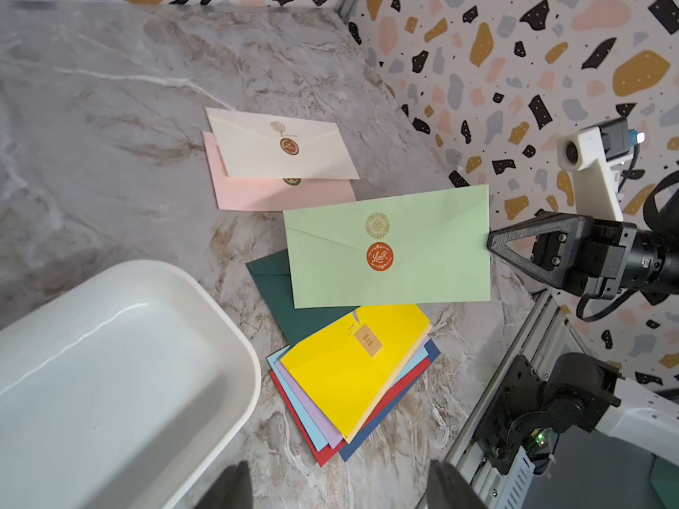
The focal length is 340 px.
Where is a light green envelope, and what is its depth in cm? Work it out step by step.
Position in the image: (434, 234)
Edges: (288, 251), (485, 243)
Apparent size = sqrt((485 - 288)^2 + (251 - 243)^2) = 197 px
Physical size: about 19.1 cm
Depth = focal length * physical size / apparent size = 340 * 19.1 / 197 = 33.0 cm
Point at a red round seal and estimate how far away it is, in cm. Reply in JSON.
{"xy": [379, 251], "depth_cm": 33.8}
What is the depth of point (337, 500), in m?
0.371
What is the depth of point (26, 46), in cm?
37.8
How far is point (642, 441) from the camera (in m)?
0.417
